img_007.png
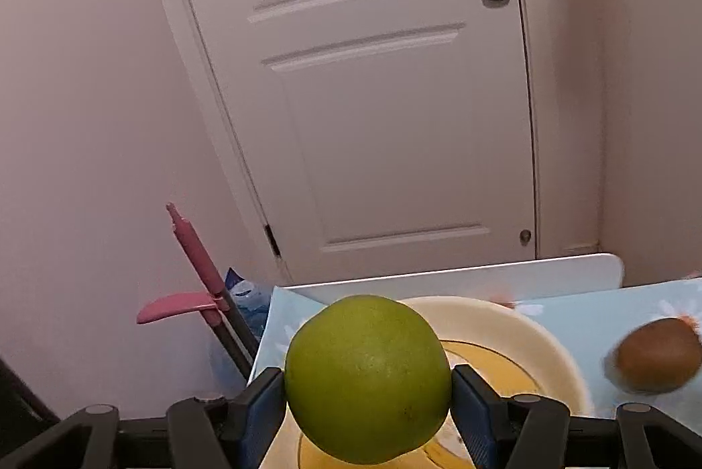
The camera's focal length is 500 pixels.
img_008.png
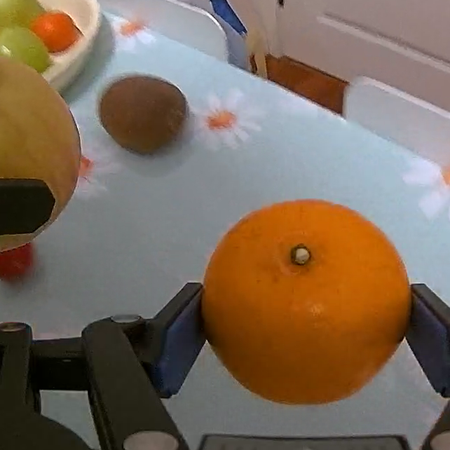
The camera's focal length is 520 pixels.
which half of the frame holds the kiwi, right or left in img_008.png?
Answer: left
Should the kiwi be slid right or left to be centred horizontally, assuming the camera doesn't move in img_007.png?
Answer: left
